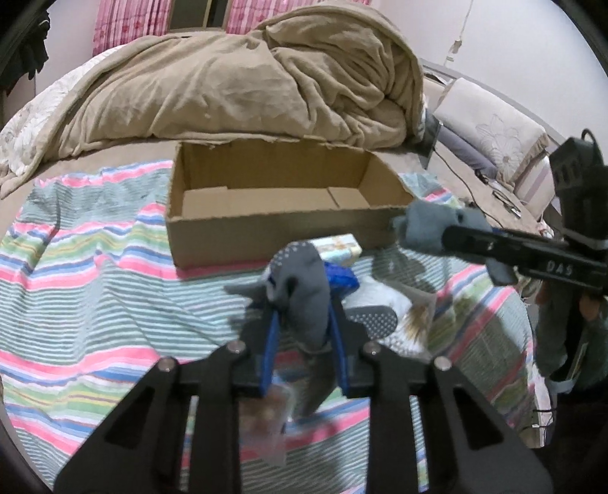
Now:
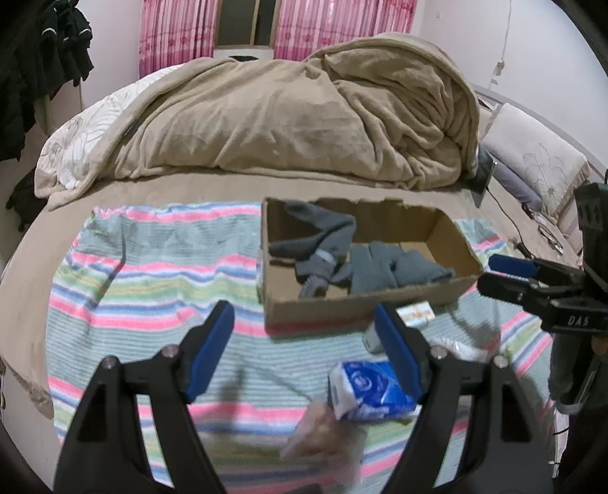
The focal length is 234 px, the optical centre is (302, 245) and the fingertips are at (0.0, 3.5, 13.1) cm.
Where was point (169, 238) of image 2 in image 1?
[98, 199]
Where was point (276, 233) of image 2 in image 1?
[195, 180]
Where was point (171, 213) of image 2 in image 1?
[101, 176]
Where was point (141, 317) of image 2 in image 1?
[68, 274]
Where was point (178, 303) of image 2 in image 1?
[96, 253]
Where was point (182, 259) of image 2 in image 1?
[109, 218]
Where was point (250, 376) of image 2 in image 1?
[154, 318]
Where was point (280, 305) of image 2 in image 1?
[173, 225]
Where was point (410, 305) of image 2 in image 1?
[330, 236]
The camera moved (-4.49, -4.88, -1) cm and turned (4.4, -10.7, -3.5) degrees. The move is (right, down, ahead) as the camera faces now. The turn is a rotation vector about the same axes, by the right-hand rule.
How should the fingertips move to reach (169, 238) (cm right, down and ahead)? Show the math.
Same point in image 1: (98, 199)
Lens distortion: too large to triangulate
Depth: about 28.2 cm
Right of the camera: about -18.1 cm
Down from the camera: about -0.9 cm
From the fingertips = (right, down, depth) - fingertips = (-18.1, -0.9, 28.2) - (0.0, 3.5, 13.1) = (-18.1, -4.4, 15.1) cm
Between the fingers? no
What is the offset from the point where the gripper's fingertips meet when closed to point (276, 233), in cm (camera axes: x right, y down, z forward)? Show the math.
Same point in image 1: (195, 180)
Lens distortion: too large to triangulate
Depth: about 27.3 cm
Right of the camera = (x - centre x) * depth / focal length = (276 - 302) * 27.3 / 234 = -3.0 cm
Down from the camera = (y - centre y) * depth / focal length = (233 - 245) * 27.3 / 234 = -1.4 cm
From the fingertips = (right, down, depth) - fingertips = (-3.0, -1.4, 27.3) - (0.0, 3.5, 13.1) = (-3.0, -4.9, 14.2) cm
Between the fingers? no
